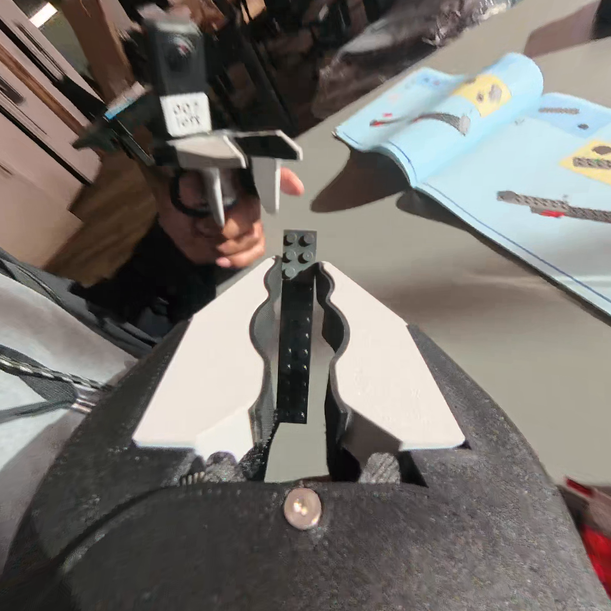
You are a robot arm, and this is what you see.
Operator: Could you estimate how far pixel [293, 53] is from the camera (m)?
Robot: About 3.397 meters from the camera.
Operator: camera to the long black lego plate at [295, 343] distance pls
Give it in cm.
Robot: Somewhere near 15.1 centimeters.
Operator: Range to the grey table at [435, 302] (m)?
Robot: That's 0.206 meters.
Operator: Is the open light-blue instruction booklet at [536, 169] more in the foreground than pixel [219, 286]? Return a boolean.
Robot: True
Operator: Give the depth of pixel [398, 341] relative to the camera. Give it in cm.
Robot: Pixel [398, 341] sits about 9.1 centimeters away.
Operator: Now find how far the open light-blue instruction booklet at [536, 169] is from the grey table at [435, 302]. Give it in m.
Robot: Just about 0.126 meters.
